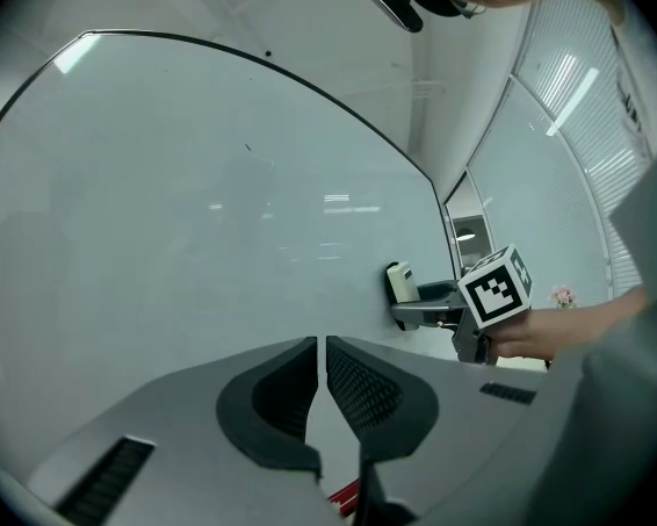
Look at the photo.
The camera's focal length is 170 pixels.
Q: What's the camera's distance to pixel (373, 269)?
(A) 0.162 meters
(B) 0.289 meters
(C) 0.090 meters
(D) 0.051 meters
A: B
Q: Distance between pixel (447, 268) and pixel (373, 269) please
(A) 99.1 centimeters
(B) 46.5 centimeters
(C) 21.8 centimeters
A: B
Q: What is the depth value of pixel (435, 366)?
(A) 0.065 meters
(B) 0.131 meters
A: A
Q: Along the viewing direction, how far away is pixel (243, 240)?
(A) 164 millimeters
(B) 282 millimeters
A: A
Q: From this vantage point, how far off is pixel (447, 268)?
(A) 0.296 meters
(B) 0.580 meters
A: B
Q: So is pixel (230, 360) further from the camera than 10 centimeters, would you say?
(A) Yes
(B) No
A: B
